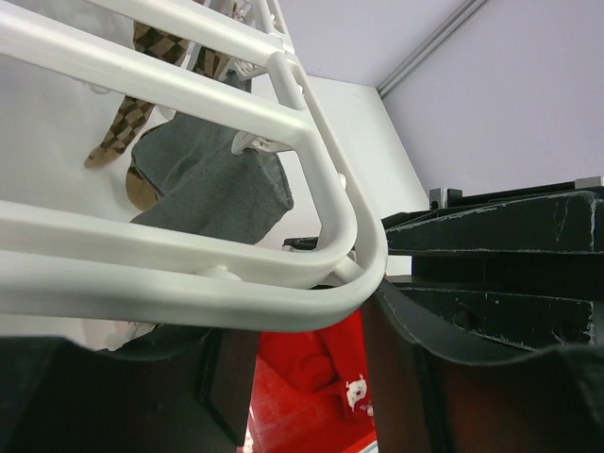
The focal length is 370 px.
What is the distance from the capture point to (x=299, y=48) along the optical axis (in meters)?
0.84

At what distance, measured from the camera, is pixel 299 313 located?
0.289 ft

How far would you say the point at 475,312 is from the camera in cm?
14.6

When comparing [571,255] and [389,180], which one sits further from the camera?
[389,180]

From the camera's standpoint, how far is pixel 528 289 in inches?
5.48

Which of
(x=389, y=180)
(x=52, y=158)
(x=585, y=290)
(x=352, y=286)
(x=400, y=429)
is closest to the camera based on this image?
(x=400, y=429)

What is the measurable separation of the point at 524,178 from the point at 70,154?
2.932 ft

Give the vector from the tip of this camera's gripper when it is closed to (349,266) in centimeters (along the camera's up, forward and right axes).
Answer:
(0.7, -4.0, 1.2)

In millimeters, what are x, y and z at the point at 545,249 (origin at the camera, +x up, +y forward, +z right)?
(-8, 129, 85)

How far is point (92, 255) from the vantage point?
0.254ft

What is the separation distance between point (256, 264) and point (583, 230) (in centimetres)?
11.0

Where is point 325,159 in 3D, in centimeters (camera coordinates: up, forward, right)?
(2.6, 14.4, 0.7)

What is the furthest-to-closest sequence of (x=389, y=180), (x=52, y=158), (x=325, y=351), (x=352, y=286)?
(x=389, y=180) → (x=325, y=351) → (x=52, y=158) → (x=352, y=286)

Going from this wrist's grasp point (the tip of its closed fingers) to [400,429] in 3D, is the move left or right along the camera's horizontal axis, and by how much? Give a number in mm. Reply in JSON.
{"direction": "right", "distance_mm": 20}

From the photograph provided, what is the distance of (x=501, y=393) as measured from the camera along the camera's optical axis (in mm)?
44

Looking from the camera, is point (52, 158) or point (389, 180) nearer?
point (52, 158)

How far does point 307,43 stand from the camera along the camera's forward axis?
831 mm

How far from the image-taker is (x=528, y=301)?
0.13 meters

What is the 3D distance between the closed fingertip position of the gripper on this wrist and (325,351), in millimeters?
500

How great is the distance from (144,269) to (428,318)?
0.220ft

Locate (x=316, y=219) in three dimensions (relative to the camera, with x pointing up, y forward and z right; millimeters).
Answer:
(15, 742, 20)

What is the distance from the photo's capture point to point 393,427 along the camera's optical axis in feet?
0.29

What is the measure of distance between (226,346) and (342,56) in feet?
3.10

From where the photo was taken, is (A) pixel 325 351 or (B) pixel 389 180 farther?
(B) pixel 389 180

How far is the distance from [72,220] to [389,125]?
105.4 centimetres

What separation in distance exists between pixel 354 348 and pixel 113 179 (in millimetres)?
481

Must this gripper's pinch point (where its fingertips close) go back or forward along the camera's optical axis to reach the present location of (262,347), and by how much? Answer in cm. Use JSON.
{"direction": "forward", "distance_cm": 41.2}
